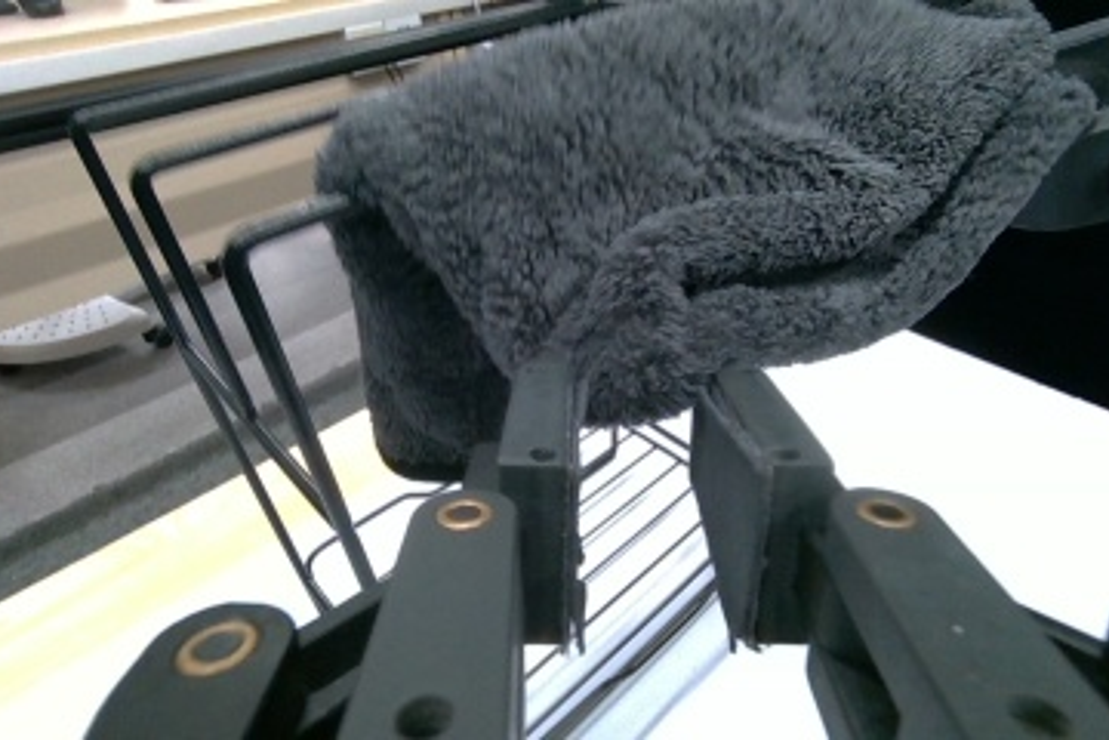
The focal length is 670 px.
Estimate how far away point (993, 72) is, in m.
0.13
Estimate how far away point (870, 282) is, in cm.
13.6
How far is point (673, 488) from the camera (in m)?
0.41
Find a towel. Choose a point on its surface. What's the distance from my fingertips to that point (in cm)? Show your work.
Where the fingertips would meet: pixel (621, 414), depth ≈ 11.4 cm
Towel: pixel (691, 186), depth ≈ 13.7 cm
Ahead = object depth - fingertip depth = 13.7 - 11.4 = 2.3 cm
Right of the fingertips ≈ 1.6 cm
Down from the fingertips ≈ -4.5 cm
Straight-line distance = √(ahead² + right² + down²) = √(2.3² + 1.6² + (-4.5)²) = 5.3 cm
